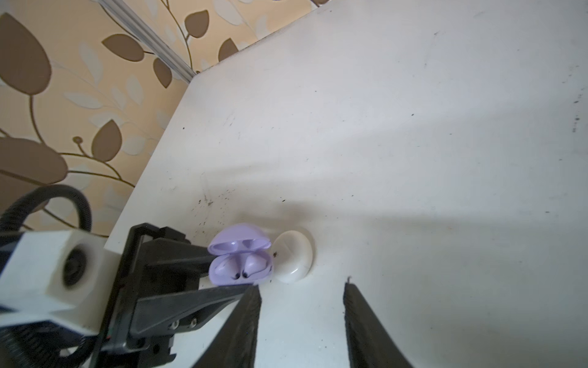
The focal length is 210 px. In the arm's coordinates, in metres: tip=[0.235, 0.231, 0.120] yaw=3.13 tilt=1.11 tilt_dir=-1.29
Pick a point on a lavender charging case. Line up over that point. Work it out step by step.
Lavender charging case: at (242, 265)
Spot straight below the gripper: (365, 310)
Error right in the image ≈ -0.073 m
Error up in the image ≈ 0.026 m
Image right, in the arm's axes = (cos(yaw), sin(yaw)) = (cos(3.13), sin(3.13)) = (-1.000, 0.012)
Image up, in the arm's axes = (-sin(yaw), cos(yaw)) = (-0.012, -1.000)
Move = error right × image right + error up × image up = -0.073 × (-1.000, 0.012) + 0.026 × (-0.012, -1.000) = (0.073, -0.027) m
Goal = tip + move = (0.235, 0.231) + (0.073, -0.027) = (0.308, 0.204) m
Length of the move = √(0.073² + (-0.027)²) = 0.078 m
Lined up before moving (within 0.02 m)? 0.078 ≥ 0.02, so no
